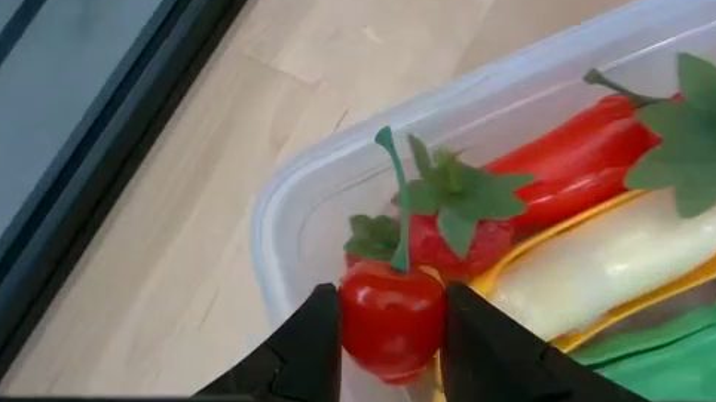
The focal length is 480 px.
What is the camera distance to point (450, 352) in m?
0.09

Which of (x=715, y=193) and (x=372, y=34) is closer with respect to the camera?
(x=715, y=193)

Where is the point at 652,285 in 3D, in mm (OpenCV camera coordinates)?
(82, 24, 134)

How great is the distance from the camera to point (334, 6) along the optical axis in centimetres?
21.1

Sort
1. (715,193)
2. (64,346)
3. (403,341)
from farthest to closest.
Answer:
(64,346)
(715,193)
(403,341)

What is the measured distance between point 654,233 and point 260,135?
0.14 m

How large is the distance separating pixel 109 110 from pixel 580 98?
17.3 cm

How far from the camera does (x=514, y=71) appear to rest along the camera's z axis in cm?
13.8

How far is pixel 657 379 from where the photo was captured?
12.3 centimetres

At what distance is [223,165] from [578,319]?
139mm

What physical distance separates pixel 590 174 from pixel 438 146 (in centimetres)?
4.6

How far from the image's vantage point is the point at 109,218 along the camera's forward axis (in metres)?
0.19

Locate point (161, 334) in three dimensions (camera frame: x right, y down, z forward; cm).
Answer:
(-7.4, 5.0, 17.6)

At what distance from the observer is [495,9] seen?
7.88 inches

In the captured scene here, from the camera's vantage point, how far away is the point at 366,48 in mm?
203

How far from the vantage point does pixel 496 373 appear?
0.07m

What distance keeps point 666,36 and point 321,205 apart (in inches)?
4.15

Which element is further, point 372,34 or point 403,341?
point 372,34

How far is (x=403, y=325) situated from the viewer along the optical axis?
9.1cm

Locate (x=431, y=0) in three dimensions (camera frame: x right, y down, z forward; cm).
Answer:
(3.1, -8.4, 20.6)

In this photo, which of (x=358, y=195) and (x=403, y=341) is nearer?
(x=403, y=341)

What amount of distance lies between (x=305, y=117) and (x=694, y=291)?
146mm

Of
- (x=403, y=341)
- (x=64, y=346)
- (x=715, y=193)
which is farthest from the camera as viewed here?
(x=64, y=346)
